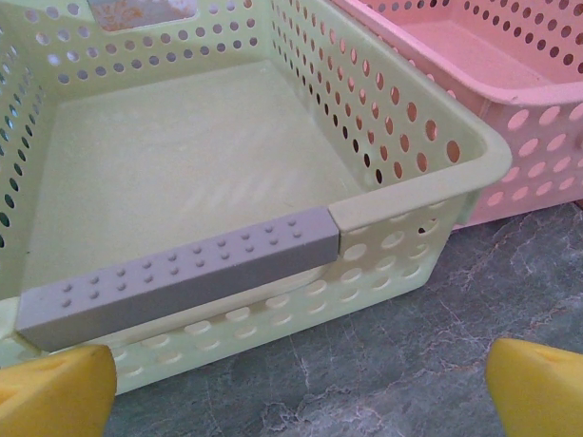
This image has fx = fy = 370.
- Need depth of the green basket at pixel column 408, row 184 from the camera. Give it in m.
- Around 0.108 m
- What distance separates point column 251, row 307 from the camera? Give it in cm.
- Around 13.0 cm
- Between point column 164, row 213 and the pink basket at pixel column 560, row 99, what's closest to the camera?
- The pink basket at pixel column 560, row 99
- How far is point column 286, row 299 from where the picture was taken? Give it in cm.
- Around 13.5 cm
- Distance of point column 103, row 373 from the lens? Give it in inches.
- Around 3.6 in
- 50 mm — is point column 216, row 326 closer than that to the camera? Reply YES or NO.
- NO
